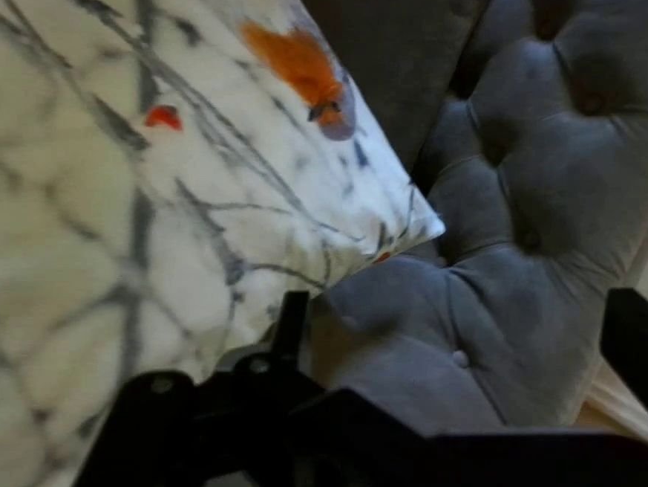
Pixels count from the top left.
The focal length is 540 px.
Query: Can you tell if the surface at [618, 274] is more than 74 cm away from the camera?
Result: No
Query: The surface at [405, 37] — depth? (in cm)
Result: 70.2 cm or so.
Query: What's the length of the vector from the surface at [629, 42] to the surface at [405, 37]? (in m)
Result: Looks like 0.264 m.
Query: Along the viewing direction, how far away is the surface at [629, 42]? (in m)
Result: 0.571 m or so.
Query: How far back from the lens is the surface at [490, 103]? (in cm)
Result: I'd estimate 70.2 cm.
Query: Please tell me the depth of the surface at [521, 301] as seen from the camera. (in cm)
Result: I'd say 59.8 cm.
